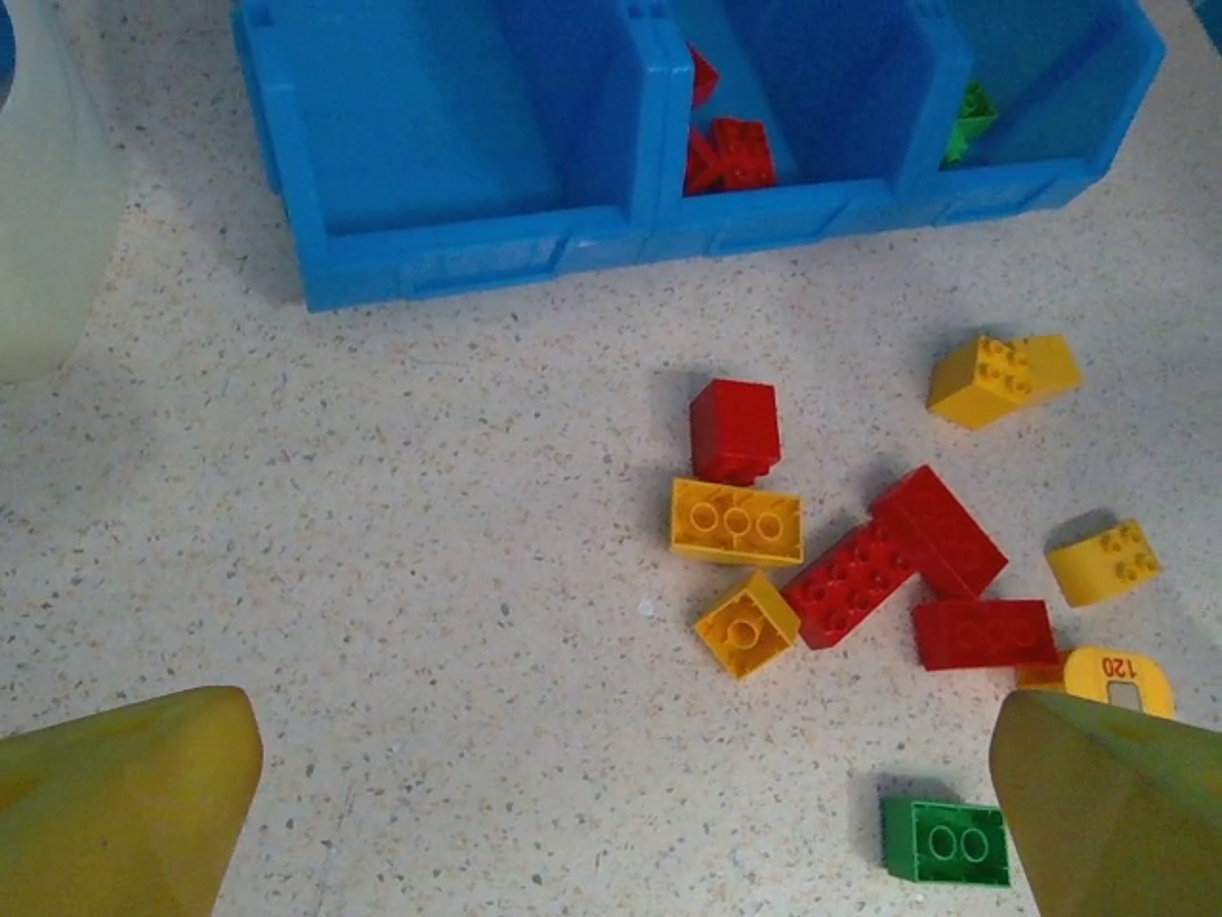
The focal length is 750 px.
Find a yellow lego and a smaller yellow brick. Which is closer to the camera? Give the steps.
Yellow lego: pixel (722, 524), depth ≈ 33.6 cm
Smaller yellow brick: pixel (1114, 562), depth ≈ 39.2 cm
Depths: 33.6 < 39.2
Closer to the camera: yellow lego
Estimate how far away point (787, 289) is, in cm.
41.8
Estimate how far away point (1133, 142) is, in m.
0.556
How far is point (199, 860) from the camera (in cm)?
8.3
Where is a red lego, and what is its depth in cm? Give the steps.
Pixel: (951, 553)
Endpoints: (895, 483), (982, 590)
Size in pixels = √((982 − 895)² + (590 − 483)²) = 138 px
Real size ≈ 6.7 cm
Distance = focal length × real size ÷ size in pixels = 750 × 6.7 ÷ 138 = 36.4 cm
